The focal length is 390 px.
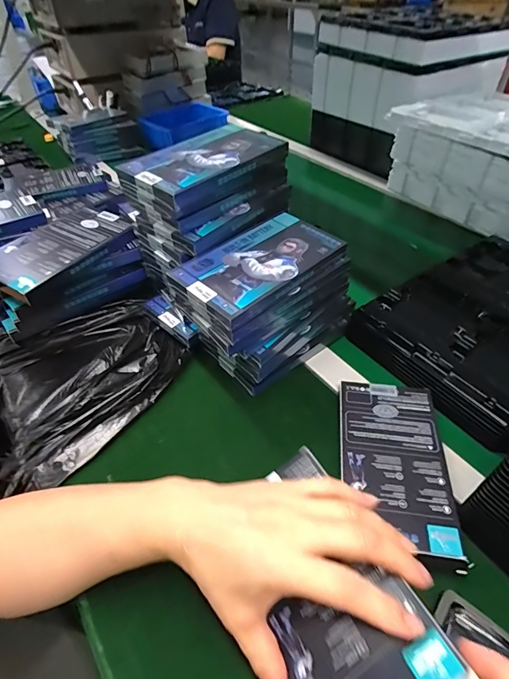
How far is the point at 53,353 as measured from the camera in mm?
480

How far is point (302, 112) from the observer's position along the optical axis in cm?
125.7

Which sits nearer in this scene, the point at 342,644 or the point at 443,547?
the point at 342,644

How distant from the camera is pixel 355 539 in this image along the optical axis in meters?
0.237

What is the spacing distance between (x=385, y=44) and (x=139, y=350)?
2.431 ft

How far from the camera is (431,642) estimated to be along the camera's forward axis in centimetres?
21.5

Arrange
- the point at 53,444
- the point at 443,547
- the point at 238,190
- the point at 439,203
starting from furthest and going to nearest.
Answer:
the point at 439,203 → the point at 238,190 → the point at 53,444 → the point at 443,547

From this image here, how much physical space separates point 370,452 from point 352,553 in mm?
144

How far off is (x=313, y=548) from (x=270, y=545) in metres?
0.026

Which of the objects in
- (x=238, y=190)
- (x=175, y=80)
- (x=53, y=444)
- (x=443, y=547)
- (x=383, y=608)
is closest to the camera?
(x=383, y=608)

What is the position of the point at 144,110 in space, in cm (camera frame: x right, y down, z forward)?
(-28.6, -59.5, 100.6)

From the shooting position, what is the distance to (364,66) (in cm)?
78.5

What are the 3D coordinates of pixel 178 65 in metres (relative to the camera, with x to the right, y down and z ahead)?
(-0.187, -0.675, 0.955)

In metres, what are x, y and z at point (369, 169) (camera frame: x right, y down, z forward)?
(0.254, -0.376, 0.856)

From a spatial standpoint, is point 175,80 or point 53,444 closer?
point 53,444

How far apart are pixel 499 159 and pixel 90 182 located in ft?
2.242

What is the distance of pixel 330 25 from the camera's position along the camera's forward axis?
81.1 cm

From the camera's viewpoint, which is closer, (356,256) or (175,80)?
(356,256)

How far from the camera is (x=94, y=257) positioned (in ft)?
1.478

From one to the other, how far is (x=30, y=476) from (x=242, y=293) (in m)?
0.269

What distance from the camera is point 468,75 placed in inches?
30.09

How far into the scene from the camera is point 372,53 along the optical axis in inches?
29.79

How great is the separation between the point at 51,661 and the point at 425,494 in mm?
951
